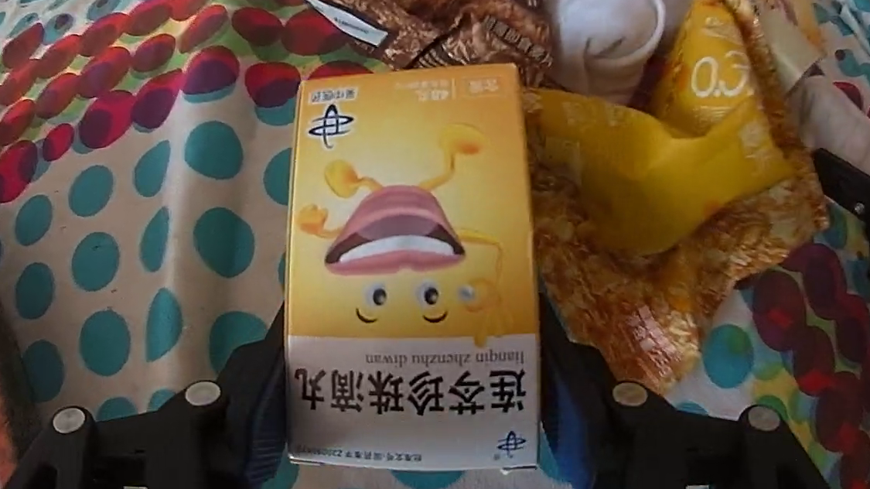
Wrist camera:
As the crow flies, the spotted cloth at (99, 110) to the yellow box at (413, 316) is 7.4 inches.
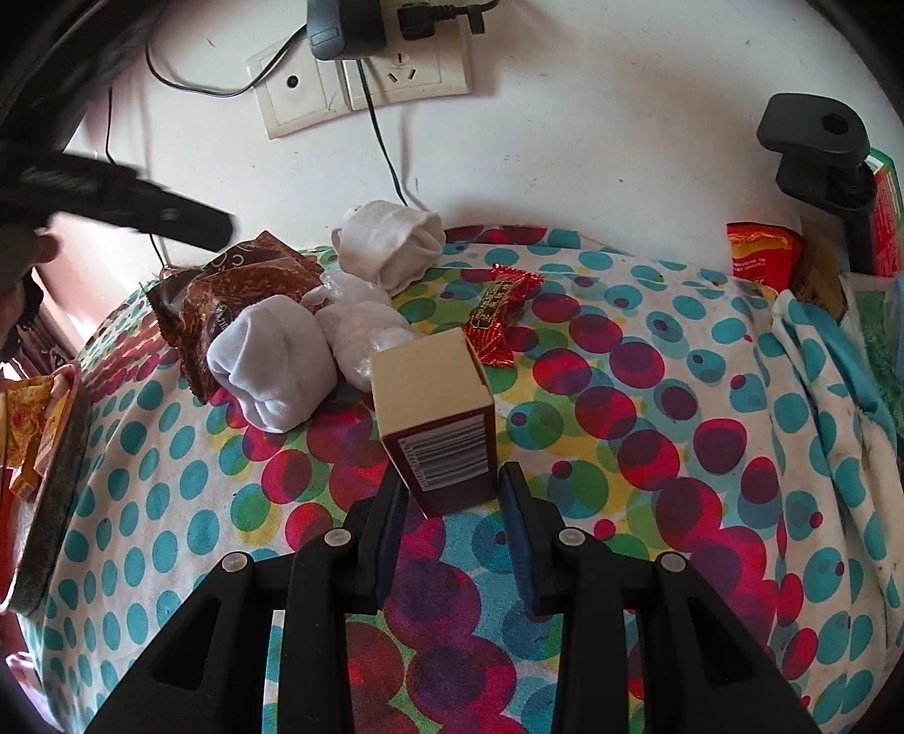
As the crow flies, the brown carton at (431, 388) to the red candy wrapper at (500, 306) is 3.7 inches.
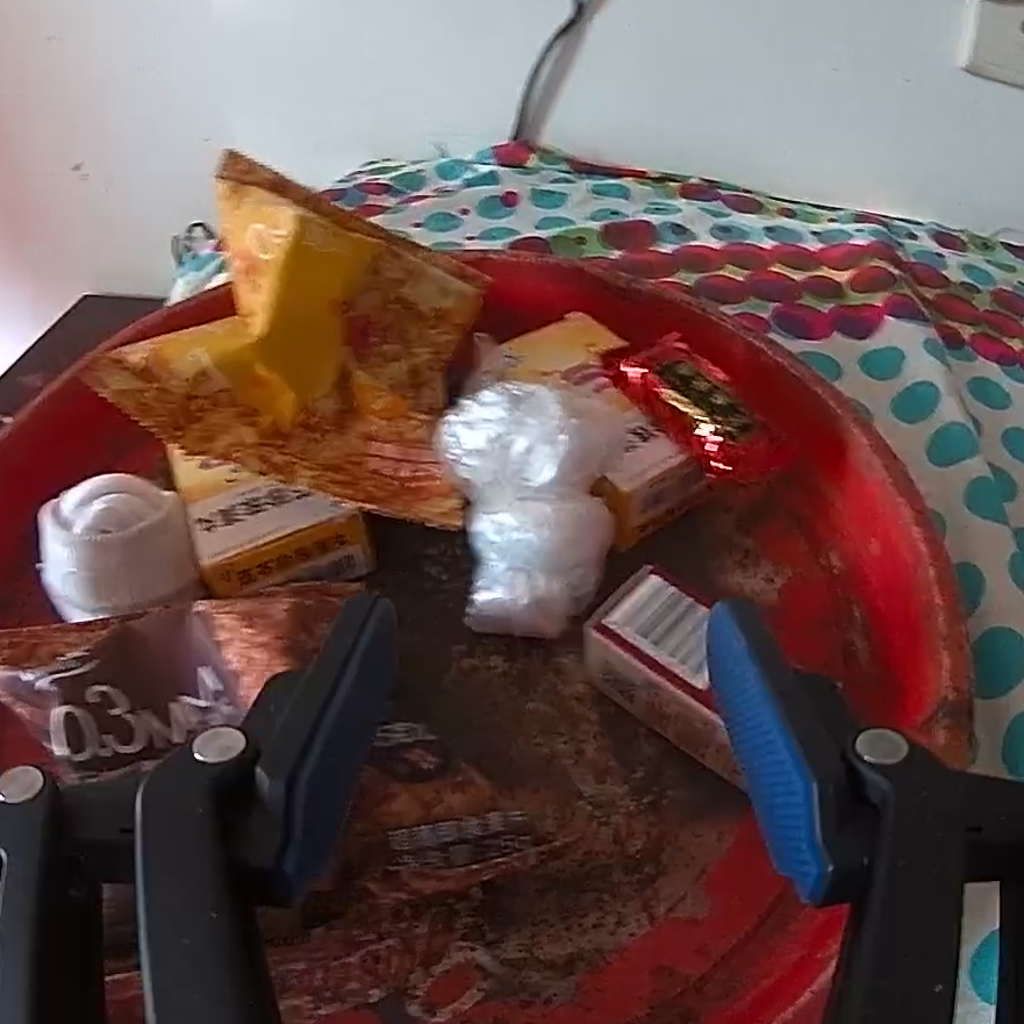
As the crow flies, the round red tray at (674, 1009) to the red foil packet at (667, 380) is 7.1 inches.
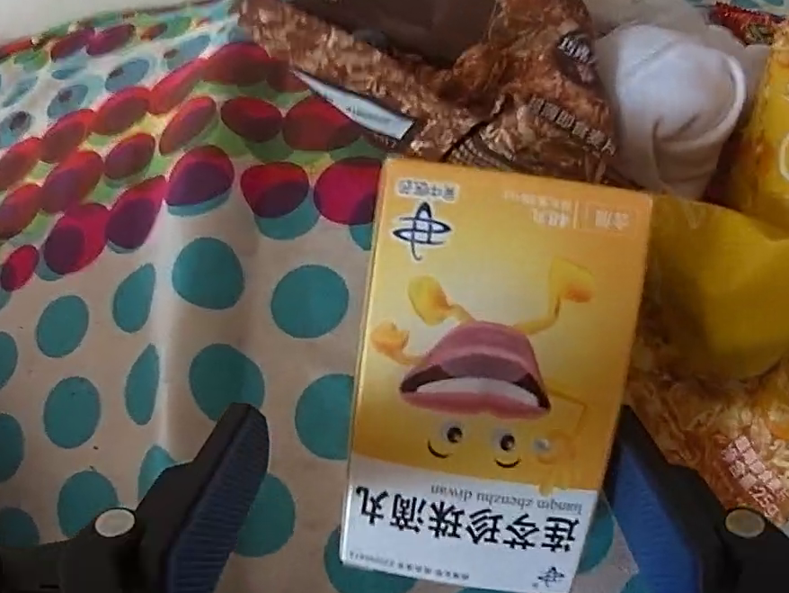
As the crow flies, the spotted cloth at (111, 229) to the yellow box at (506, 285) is 6.3 inches.
